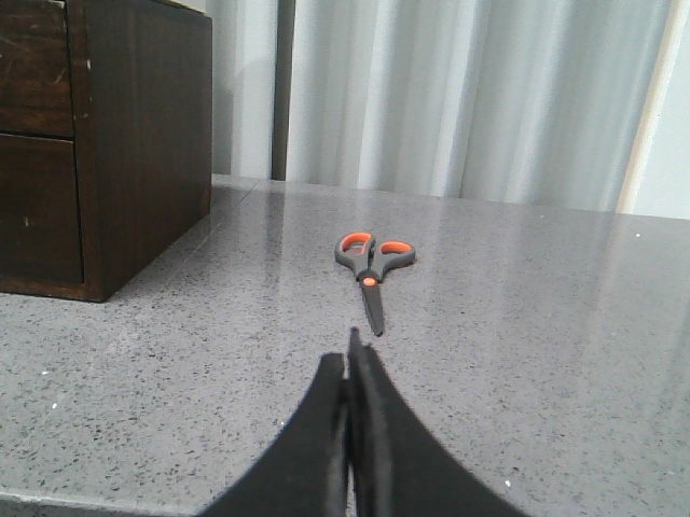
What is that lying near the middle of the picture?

A pair of scissors

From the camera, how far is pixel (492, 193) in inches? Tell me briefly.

Pixel (492, 193) has a depth from the camera of 32.0 in.

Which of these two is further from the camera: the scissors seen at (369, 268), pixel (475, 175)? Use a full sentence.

In terms of distance to the camera, between the scissors seen at (369, 268) and pixel (475, 175) the larger belongs to pixel (475, 175).

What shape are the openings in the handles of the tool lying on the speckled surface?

Rounded loops

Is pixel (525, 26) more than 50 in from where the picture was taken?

no

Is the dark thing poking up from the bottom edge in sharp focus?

No, it looks blurry, while the speckled surface around it is much clearer.

